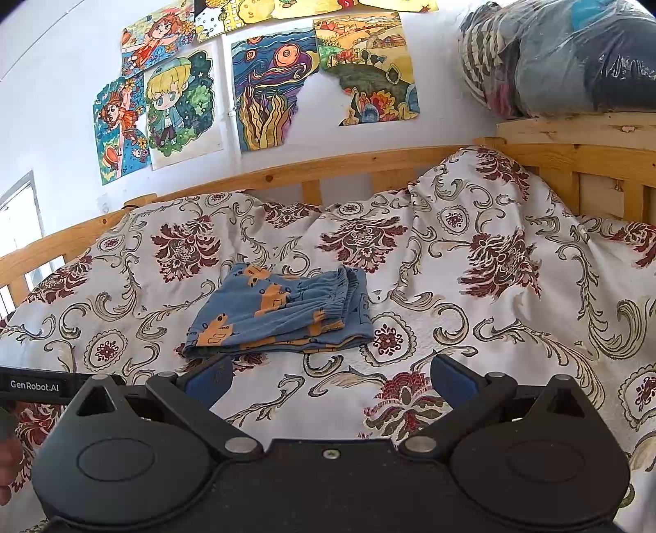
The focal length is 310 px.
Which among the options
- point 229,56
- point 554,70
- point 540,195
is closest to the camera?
point 554,70

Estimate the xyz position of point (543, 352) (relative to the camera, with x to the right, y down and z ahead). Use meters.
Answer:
(0.194, 0.064, 0.227)

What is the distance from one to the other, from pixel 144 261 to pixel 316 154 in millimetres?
550

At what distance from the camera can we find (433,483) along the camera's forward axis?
4.4cm

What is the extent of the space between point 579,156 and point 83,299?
2.975 ft

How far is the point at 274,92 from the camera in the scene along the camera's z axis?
2.476ft

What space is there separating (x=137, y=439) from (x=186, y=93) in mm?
1019

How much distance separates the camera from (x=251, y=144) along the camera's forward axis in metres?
0.811

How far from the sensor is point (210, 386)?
0.332 ft

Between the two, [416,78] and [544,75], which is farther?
[416,78]

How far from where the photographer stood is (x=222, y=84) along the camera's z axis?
2.426ft

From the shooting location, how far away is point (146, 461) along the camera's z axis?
0.044 m

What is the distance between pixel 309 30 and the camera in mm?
679

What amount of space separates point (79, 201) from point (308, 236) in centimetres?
99.9

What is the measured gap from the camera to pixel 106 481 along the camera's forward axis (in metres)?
0.035

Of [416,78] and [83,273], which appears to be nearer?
[83,273]

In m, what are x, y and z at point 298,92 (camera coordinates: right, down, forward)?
(-0.098, -0.545, 0.757)
